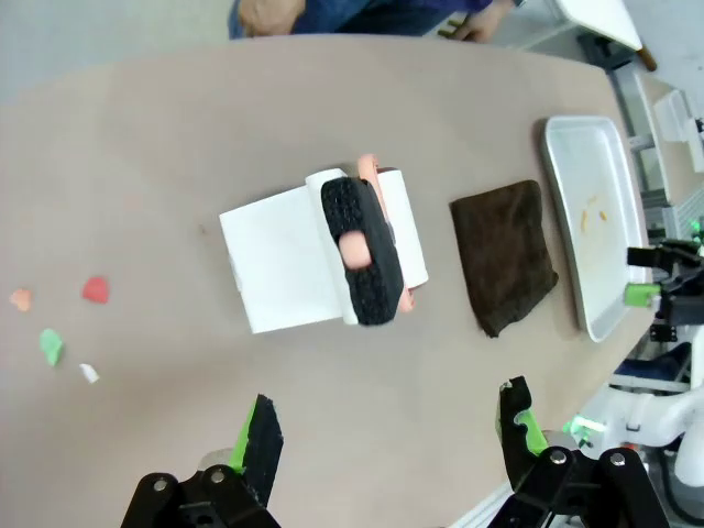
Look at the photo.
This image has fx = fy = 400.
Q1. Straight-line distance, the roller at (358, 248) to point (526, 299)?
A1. about 0.353 m

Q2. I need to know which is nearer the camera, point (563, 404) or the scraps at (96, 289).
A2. the scraps at (96, 289)

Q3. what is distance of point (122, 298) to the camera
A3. about 0.275 m

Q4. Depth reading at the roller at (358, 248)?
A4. about 0.209 m

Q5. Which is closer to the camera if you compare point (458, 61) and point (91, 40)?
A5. point (458, 61)

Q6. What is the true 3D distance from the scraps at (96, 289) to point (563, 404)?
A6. about 0.639 m

